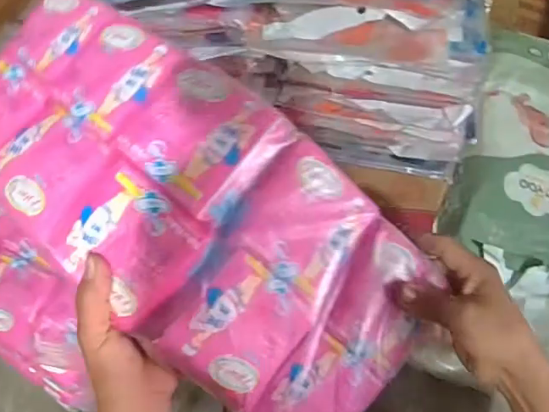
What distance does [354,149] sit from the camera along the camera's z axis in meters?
0.641

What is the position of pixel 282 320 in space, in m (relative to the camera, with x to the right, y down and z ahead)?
(0.007, 0.076, 0.345)

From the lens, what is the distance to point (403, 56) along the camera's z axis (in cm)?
47.5

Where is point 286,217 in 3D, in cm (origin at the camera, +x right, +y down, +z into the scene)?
(0.8, 0.7, 34.4)

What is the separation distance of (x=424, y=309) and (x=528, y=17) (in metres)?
0.706

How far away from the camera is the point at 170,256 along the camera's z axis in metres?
0.319

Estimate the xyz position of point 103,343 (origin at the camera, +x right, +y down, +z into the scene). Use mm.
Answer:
(-109, 91, 319)

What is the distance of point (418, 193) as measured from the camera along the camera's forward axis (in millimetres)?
642

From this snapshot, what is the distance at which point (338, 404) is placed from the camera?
0.359 m

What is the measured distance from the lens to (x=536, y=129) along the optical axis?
0.707 meters

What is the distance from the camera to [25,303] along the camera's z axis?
455 millimetres

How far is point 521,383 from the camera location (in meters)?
0.331

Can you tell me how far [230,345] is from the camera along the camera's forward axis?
331mm

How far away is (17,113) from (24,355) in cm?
25.8
